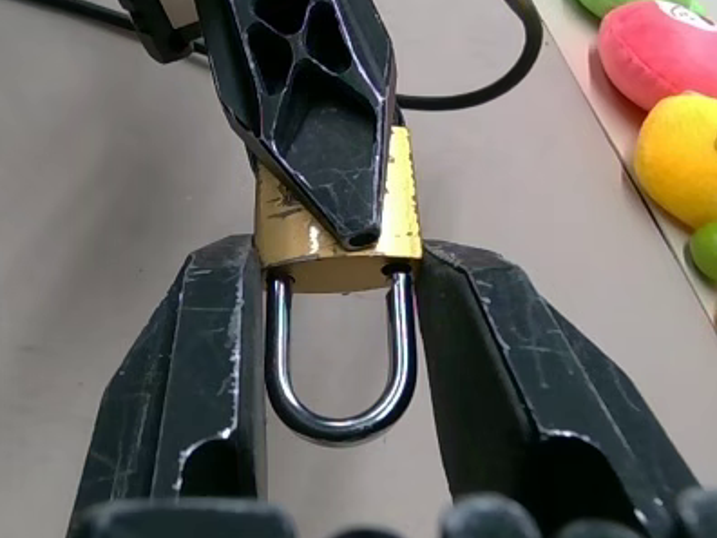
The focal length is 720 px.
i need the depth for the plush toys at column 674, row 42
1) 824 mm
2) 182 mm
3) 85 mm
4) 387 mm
4
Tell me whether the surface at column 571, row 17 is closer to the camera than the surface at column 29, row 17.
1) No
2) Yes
1
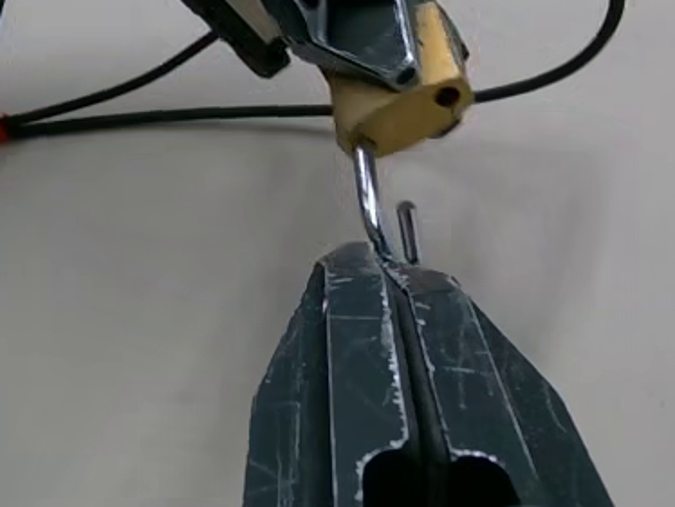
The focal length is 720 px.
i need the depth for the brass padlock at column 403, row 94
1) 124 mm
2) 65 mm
1
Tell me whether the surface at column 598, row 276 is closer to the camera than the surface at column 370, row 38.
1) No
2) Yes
1
